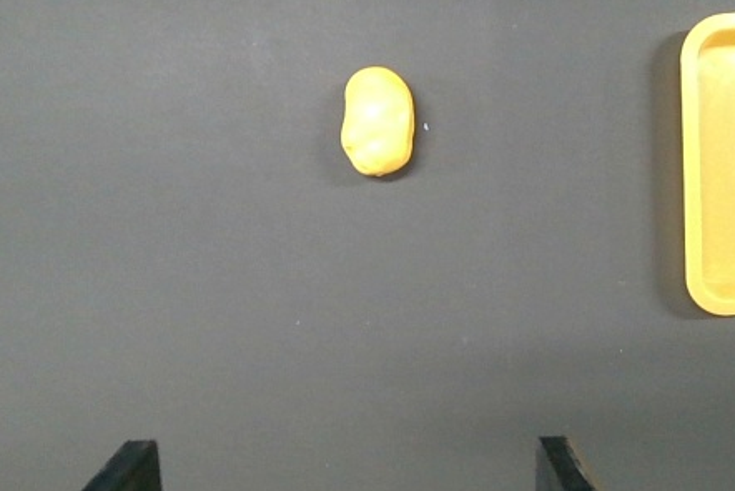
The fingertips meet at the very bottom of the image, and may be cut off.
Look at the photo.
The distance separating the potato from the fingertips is 42.0 centimetres.
